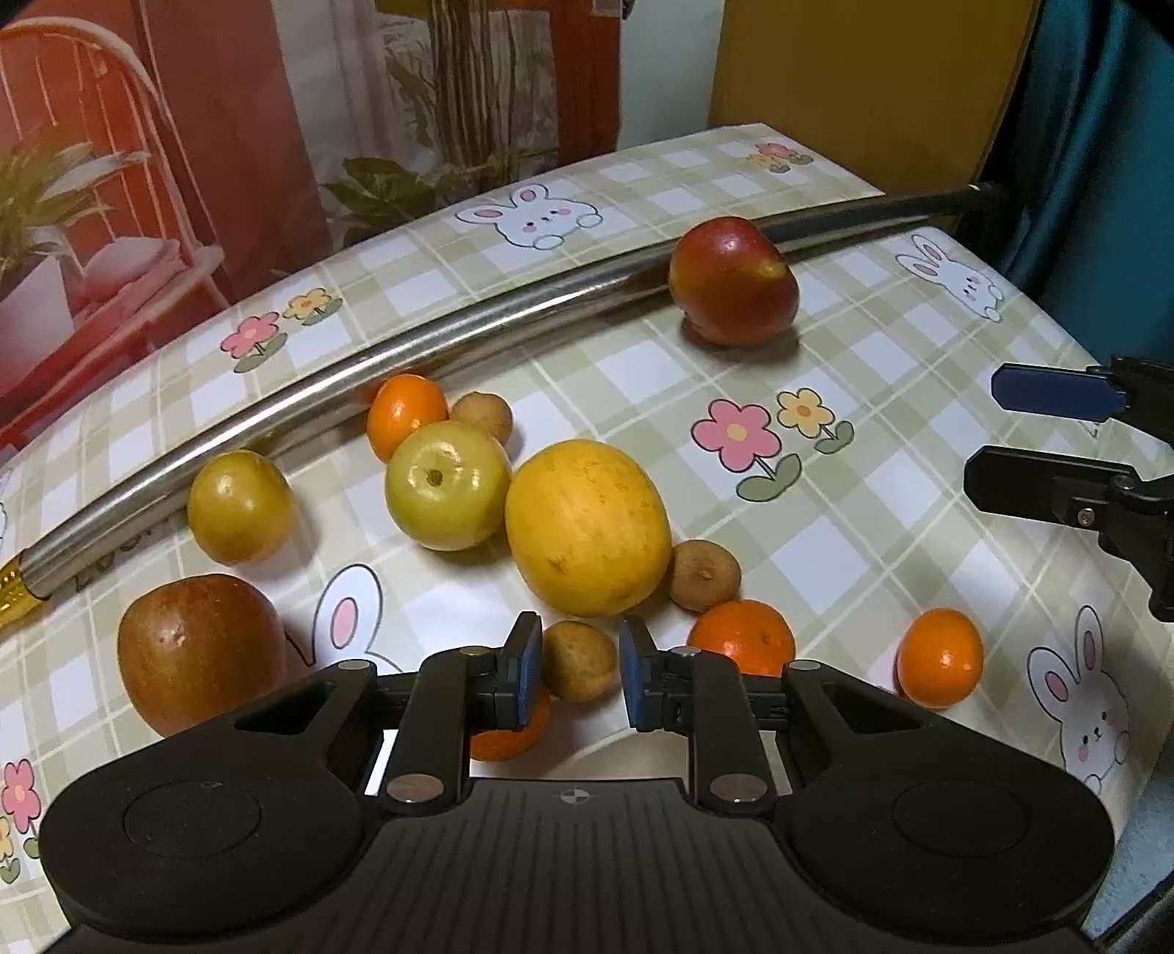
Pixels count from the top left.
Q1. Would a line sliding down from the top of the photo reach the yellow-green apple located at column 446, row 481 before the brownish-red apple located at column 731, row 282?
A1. No

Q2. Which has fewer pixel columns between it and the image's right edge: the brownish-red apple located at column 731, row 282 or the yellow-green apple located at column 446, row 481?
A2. The brownish-red apple

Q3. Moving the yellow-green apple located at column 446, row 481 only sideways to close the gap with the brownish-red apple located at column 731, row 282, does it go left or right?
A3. Right

